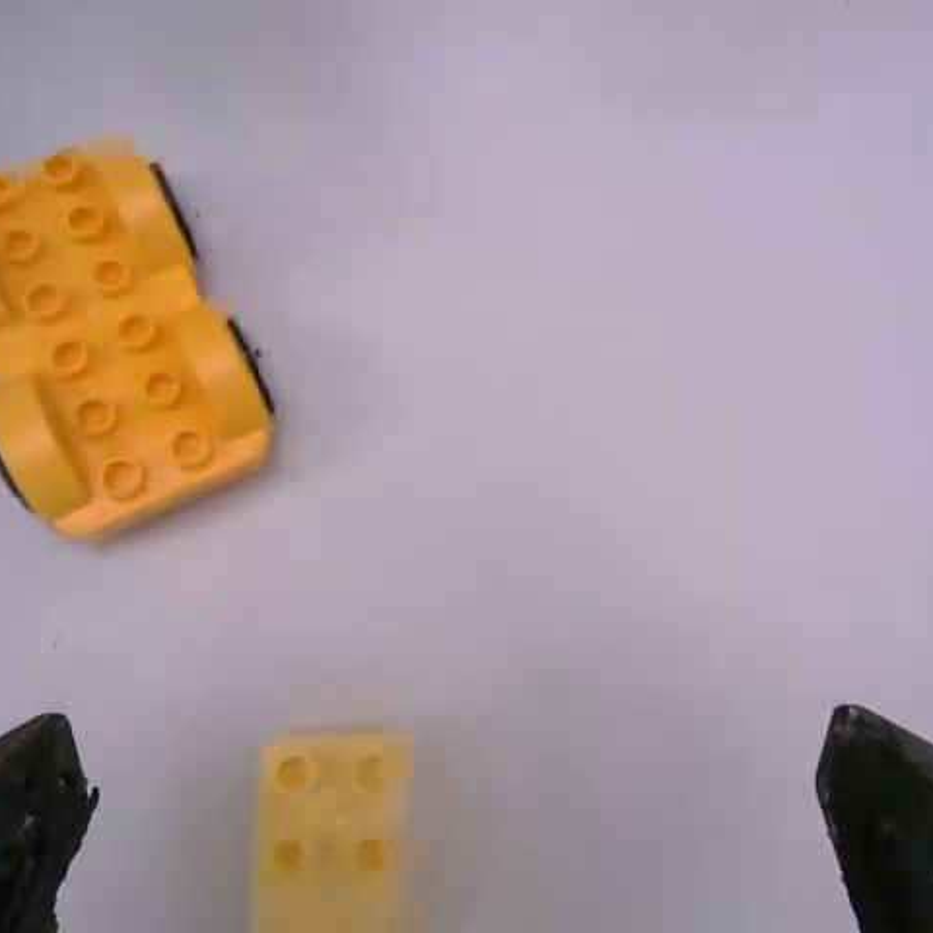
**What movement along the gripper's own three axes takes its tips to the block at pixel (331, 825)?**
Left by 1.0 in, down by 2.4 in, forward by 1.6 in

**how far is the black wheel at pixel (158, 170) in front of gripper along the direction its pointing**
5.4 in

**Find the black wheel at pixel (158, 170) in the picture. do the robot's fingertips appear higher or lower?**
Lower

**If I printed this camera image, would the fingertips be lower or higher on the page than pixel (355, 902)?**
Higher

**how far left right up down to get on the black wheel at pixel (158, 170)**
Left by 3.0 in, up by 2.3 in

